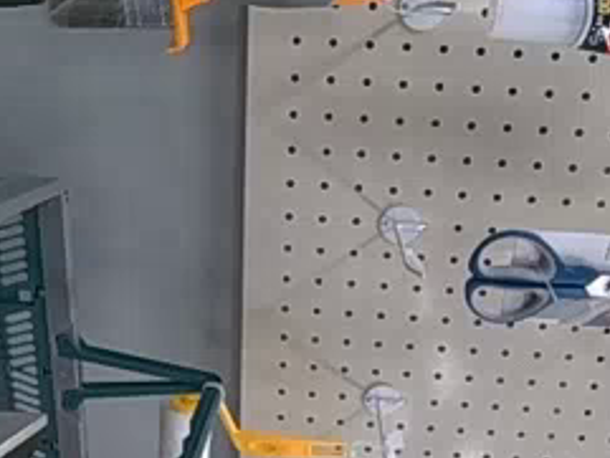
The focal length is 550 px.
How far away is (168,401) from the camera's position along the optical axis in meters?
0.453

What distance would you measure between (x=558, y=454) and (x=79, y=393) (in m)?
0.440

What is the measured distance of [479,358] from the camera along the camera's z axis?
50.3cm

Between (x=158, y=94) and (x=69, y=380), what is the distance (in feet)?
0.812

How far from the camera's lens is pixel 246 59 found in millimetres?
465

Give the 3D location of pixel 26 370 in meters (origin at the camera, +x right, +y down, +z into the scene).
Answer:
(-0.210, 0.107, 0.419)

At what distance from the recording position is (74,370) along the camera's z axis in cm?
41.8

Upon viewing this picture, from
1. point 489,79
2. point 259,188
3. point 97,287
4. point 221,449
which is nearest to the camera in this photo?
point 489,79

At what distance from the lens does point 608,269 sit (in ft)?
1.247

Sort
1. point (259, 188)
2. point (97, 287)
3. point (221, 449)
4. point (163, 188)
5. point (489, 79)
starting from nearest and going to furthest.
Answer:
point (489, 79) → point (259, 188) → point (163, 188) → point (97, 287) → point (221, 449)

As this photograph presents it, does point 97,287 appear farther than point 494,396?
Yes

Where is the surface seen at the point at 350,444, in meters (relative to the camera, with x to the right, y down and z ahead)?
(0.045, 0.211, 0.542)

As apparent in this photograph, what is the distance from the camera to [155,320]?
1.833 feet

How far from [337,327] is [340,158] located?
0.513ft

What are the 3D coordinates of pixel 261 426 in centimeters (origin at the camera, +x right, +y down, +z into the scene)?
(-4.2, 19.3, 54.3)

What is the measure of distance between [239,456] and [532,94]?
0.469 meters

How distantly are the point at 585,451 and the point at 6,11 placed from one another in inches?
26.32

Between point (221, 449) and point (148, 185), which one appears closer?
point (148, 185)

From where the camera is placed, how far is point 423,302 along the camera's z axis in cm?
49.0

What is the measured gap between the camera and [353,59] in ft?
1.418

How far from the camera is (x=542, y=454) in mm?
532

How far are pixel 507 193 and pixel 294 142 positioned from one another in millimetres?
182
